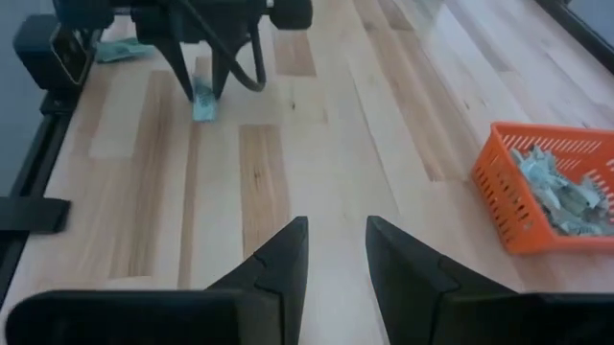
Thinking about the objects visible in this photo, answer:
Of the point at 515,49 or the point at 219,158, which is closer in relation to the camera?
the point at 219,158

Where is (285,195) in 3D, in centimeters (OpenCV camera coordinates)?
(-1.9, 1.7, 26.3)

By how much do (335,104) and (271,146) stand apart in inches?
3.69

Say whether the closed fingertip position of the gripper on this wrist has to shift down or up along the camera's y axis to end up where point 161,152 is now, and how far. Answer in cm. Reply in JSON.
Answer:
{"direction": "up", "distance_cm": 3.7}

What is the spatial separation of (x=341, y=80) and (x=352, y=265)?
22.0 cm

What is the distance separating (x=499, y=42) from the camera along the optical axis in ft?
1.595

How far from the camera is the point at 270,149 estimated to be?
288mm

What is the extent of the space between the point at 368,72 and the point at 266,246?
345 millimetres

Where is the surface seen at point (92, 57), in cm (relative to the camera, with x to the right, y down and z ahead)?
(-21.9, -12.0, 31.4)

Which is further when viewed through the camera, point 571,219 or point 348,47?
point 348,47

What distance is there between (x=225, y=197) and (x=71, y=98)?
6.78 inches

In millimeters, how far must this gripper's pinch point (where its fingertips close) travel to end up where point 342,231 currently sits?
148

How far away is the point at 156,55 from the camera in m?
0.334

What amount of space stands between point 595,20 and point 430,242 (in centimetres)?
59.1

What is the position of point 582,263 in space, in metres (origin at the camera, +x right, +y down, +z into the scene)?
(0.245, 0.079, 0.275)

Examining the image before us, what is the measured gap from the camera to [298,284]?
3.11 inches

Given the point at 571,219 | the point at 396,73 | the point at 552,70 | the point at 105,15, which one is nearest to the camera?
the point at 105,15

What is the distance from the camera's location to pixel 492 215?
28.2 cm

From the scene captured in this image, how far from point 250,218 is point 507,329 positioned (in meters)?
0.217

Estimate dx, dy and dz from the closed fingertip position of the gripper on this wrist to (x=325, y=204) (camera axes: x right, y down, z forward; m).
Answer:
(0.004, 0.007, 0.156)

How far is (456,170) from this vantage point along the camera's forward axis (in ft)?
1.029

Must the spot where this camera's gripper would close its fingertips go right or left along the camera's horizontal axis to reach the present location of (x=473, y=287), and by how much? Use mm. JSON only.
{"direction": "right", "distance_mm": 22}

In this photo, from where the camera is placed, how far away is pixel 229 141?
11.24 inches

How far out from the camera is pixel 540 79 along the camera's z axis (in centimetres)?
44.5

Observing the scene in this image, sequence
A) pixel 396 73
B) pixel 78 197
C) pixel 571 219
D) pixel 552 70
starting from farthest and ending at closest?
pixel 552 70, pixel 396 73, pixel 571 219, pixel 78 197

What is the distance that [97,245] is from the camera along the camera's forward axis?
0.705 feet

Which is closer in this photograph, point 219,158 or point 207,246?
point 207,246
